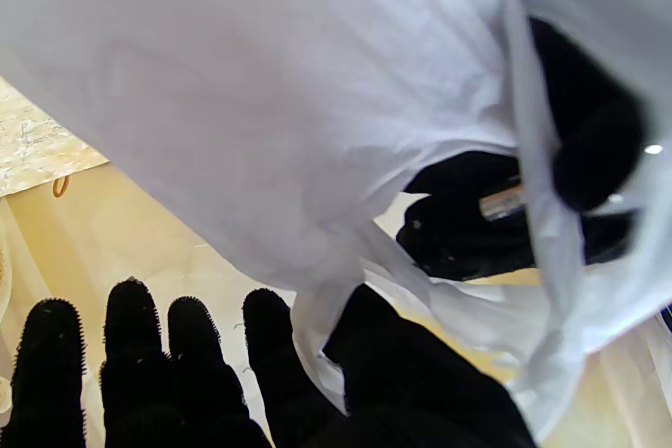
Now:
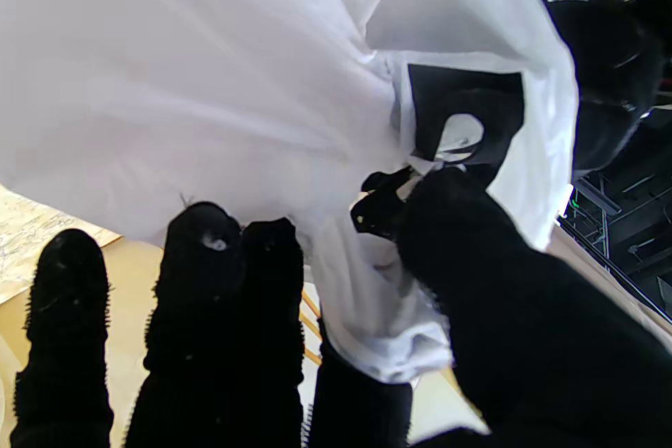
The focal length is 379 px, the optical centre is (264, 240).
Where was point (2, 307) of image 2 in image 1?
[22, 194]
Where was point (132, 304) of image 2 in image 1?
[152, 220]
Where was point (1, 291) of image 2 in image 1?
[22, 178]
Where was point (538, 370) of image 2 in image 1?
on the gripper
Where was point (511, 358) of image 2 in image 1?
on the gripper
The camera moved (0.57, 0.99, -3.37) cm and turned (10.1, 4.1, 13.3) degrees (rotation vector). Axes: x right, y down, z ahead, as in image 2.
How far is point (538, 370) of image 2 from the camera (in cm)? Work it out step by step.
Same point in image 1: it moves with the camera, so can't triangulate
Depth ≈ 5.3 cm
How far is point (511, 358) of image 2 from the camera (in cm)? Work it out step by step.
Same point in image 1: it moves with the camera, so can't triangulate
Depth ≈ 5.6 cm
